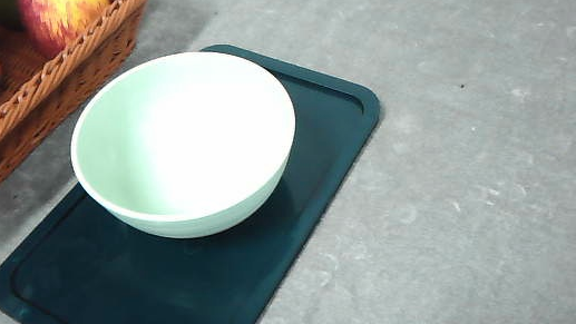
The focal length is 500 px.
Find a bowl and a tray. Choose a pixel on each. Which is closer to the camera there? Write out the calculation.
Bowl: pixel (182, 139), depth ≈ 35.3 cm
Tray: pixel (169, 291), depth ≈ 30.8 cm
Depths: 30.8 < 35.3
Closer to the camera: tray
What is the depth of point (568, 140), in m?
0.345
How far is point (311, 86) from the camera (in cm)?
38.9
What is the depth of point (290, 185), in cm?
34.3
